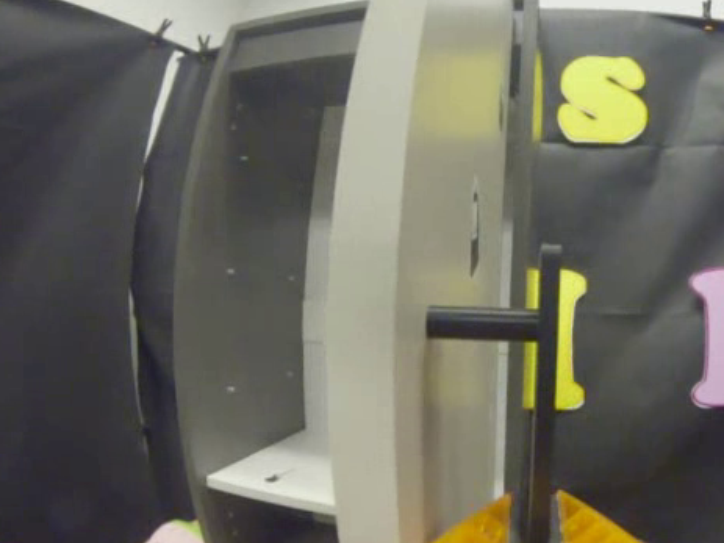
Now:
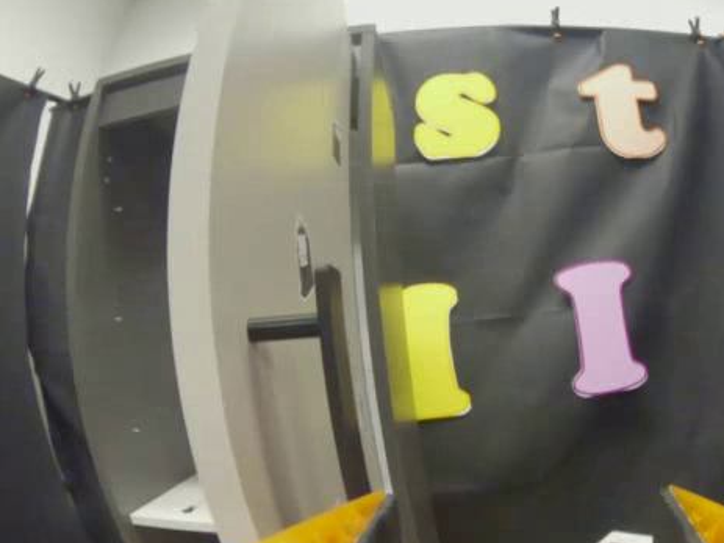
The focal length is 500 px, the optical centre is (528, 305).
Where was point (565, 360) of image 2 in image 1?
[688, 367]
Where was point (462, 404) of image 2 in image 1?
[575, 399]
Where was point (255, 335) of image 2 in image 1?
[437, 329]
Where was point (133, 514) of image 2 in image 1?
[210, 476]
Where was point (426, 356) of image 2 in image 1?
hidden
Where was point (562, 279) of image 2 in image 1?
[697, 282]
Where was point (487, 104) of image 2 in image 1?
[634, 90]
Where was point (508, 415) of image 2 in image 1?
[621, 416]
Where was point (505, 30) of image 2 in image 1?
[656, 17]
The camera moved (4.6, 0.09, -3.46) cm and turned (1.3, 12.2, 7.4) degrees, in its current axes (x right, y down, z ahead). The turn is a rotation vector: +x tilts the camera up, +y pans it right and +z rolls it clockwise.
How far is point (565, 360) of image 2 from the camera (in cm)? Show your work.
In image 1: (688, 367)
Lens distortion: too large to triangulate
Depth ≈ 96.7 cm
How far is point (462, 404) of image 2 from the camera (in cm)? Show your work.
In image 1: (575, 399)
Lens distortion: too large to triangulate
Depth ≈ 93.4 cm
